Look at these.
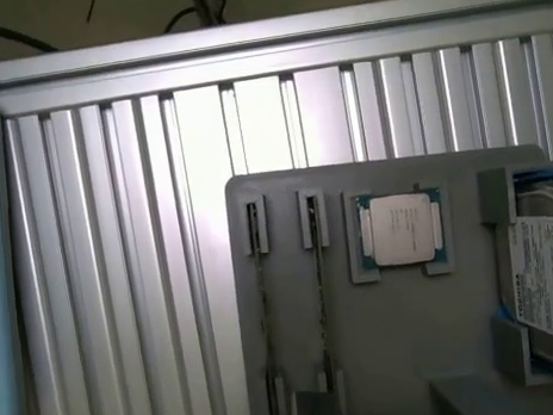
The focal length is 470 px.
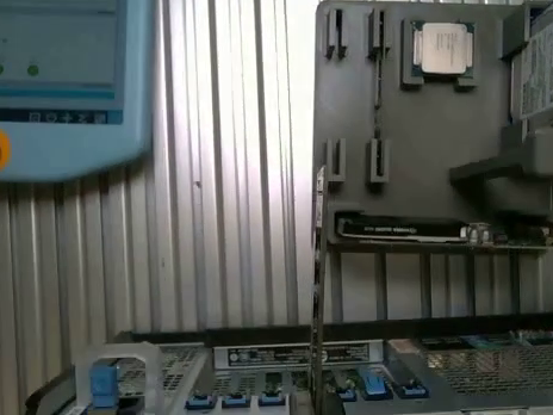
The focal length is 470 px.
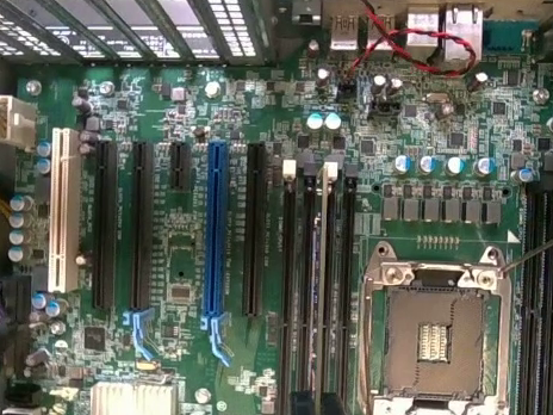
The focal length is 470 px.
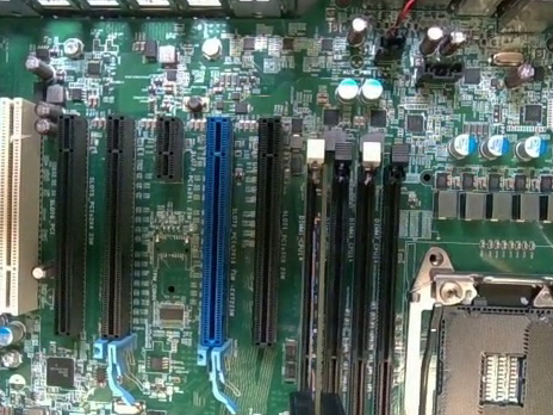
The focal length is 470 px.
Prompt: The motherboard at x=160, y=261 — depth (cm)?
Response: 19.6

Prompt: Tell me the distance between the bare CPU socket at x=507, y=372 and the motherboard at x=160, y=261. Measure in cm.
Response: 14.8

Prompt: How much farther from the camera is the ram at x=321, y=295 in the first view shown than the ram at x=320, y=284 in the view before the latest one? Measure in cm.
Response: 5.0

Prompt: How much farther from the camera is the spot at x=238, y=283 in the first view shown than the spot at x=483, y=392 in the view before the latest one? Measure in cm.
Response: 6.2

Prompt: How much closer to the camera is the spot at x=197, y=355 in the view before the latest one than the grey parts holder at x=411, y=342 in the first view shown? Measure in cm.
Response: 4.5

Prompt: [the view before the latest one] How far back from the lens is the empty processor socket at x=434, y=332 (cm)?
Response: 24.2

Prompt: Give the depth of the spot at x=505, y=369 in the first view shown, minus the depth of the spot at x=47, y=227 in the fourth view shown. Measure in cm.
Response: 8.6

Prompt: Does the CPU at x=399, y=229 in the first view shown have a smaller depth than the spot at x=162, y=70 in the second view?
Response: yes

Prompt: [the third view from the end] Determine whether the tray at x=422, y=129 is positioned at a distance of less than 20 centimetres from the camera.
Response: no

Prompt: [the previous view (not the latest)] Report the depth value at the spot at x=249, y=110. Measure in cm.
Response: 25.5

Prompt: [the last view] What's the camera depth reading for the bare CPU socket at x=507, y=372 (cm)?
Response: 18.4

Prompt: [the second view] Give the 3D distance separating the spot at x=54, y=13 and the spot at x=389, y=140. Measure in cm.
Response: 29.5

